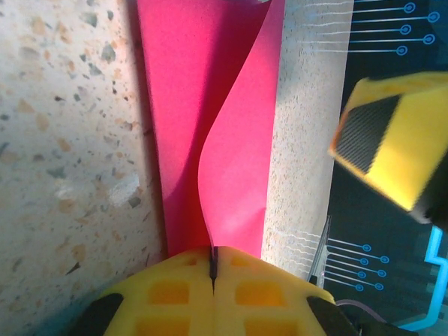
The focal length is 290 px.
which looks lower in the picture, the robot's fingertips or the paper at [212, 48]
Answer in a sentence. The robot's fingertips are lower in the picture.
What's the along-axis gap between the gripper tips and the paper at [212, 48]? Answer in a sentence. The approach depth from the fingertips to the paper at [212, 48] is about 0.026 m.
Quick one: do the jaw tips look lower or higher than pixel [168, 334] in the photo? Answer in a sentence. The jaw tips are higher in the photo.
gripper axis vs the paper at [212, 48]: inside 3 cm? No.
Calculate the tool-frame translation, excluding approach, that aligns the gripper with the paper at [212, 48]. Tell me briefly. Shift 0.001 m to the left and 0.061 m up.
